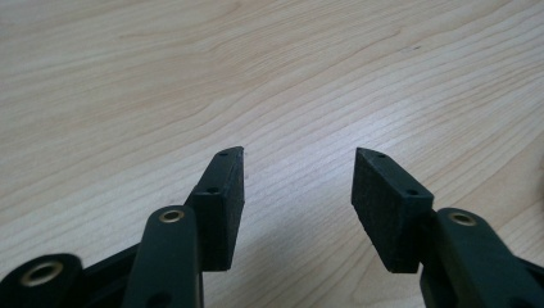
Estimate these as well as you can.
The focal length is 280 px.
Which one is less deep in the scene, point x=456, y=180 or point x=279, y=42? Point x=456, y=180
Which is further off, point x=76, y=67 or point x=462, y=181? Point x=76, y=67
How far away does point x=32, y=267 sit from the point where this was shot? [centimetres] Approximately 5.4 centimeters
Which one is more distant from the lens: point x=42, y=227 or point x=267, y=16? Point x=267, y=16
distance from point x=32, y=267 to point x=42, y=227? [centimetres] Approximately 9.9 centimeters
